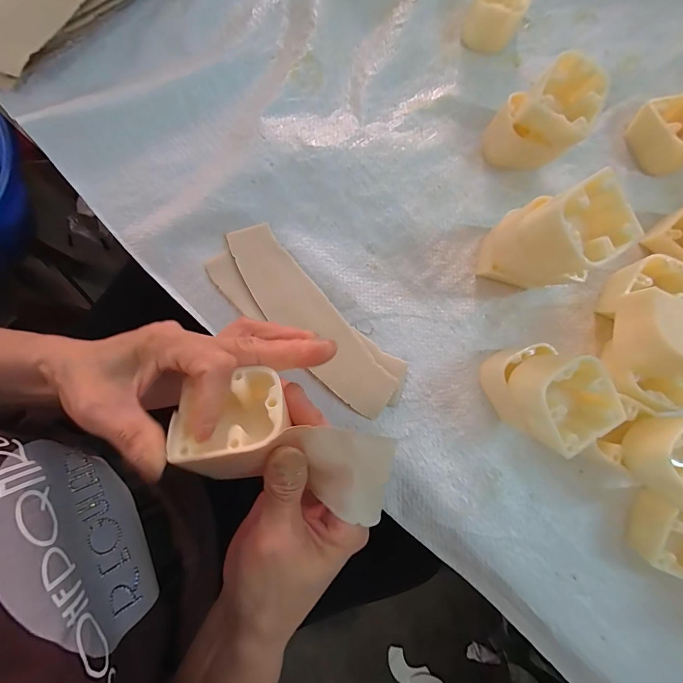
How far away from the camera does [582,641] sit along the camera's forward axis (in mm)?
283

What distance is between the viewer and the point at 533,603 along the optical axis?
283 millimetres

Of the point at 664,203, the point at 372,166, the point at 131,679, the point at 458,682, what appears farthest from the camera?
the point at 458,682

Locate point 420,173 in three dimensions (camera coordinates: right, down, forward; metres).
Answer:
(0.065, -0.144, 0.327)

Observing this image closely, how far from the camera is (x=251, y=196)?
0.306 metres

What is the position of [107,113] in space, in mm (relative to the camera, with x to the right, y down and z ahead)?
(-203, -196, 305)

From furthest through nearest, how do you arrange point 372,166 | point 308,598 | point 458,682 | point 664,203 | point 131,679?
point 458,682, point 664,203, point 372,166, point 131,679, point 308,598

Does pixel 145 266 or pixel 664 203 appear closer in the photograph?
pixel 145 266

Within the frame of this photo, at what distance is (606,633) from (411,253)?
1.042ft

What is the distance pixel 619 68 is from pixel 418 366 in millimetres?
356

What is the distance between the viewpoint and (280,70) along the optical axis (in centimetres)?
33.5

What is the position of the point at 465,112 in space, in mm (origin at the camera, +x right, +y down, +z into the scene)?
(111, -211, 356)

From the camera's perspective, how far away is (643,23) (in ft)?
1.290

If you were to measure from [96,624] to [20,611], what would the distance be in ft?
0.164

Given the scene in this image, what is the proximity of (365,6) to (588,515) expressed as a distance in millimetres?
490

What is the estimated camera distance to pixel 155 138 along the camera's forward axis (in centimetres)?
31.7

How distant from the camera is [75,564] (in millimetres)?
204

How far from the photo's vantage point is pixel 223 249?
30.5 centimetres

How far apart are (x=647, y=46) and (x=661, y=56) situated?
0.056 ft

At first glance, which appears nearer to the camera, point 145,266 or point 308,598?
point 308,598

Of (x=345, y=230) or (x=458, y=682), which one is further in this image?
(x=458, y=682)

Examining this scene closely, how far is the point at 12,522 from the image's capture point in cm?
18.0

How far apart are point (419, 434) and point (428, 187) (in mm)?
207
